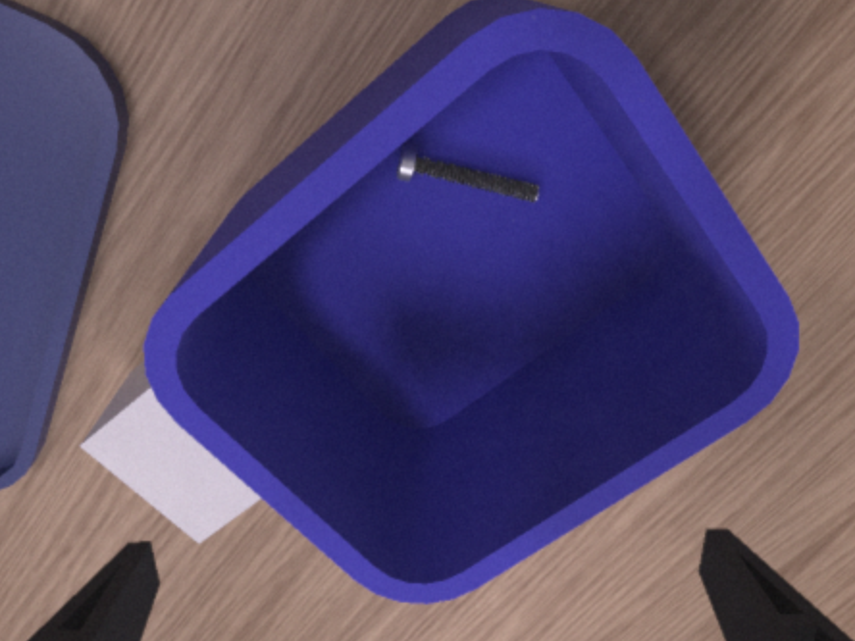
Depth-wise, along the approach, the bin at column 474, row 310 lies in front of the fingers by 142 mm.
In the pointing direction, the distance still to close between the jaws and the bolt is 133 mm.
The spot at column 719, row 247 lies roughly 95 mm from the fingertips.
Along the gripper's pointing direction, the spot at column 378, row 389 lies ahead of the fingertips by 142 mm.
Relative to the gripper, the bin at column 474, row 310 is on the right.
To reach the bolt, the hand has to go right.
